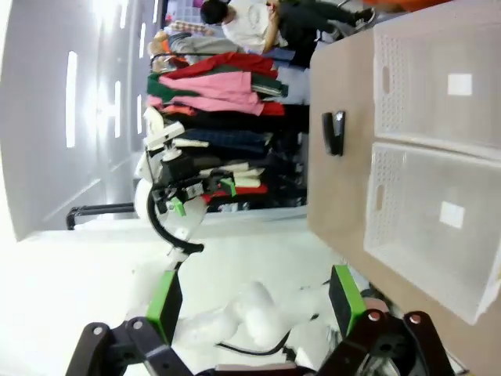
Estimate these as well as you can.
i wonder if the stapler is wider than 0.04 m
Yep.

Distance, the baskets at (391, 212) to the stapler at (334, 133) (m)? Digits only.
0.274

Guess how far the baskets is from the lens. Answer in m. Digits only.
0.516

